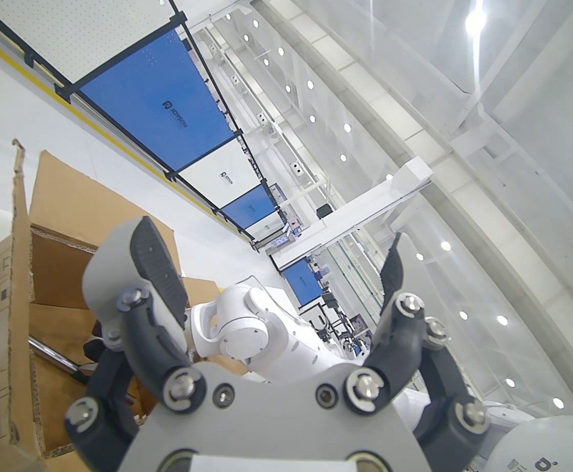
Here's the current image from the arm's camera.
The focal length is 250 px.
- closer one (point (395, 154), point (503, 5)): point (503, 5)
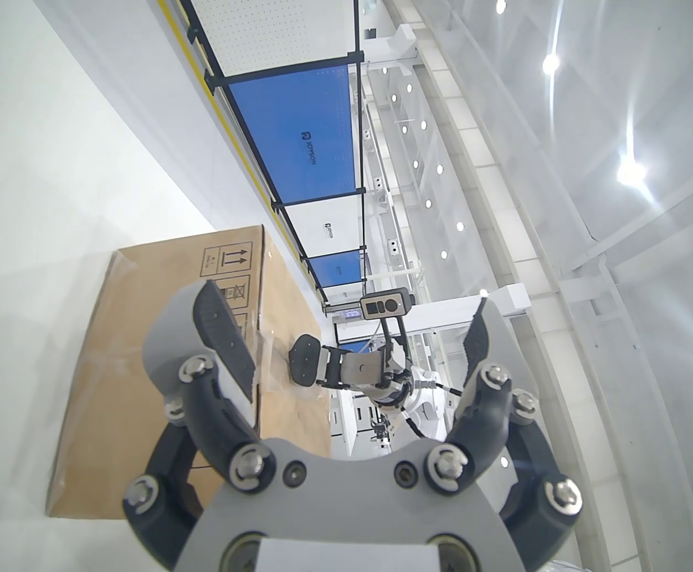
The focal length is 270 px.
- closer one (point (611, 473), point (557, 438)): point (611, 473)
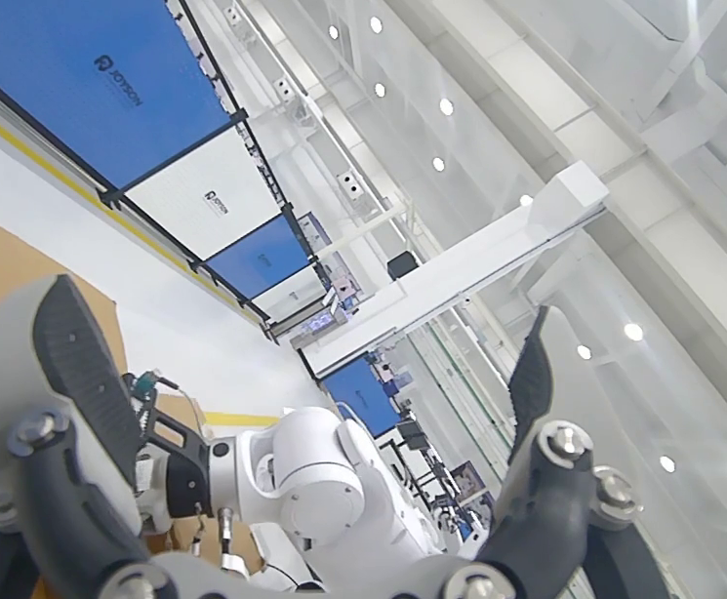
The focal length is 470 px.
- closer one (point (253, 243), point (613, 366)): point (253, 243)
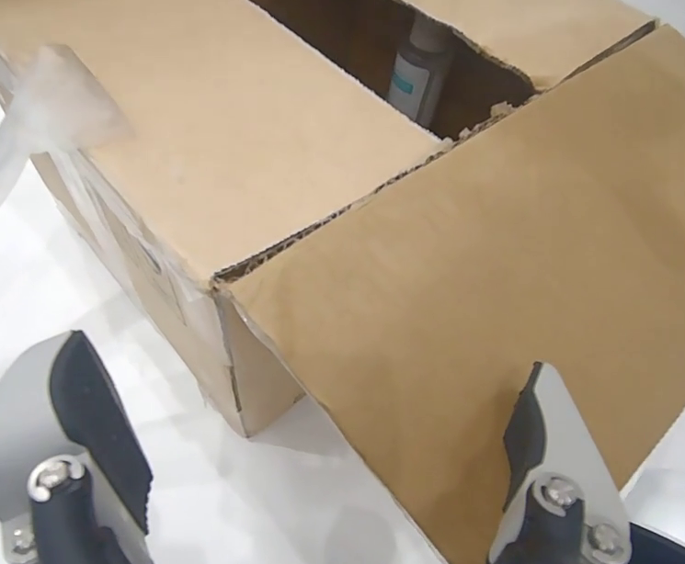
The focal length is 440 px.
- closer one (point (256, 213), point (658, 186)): point (256, 213)
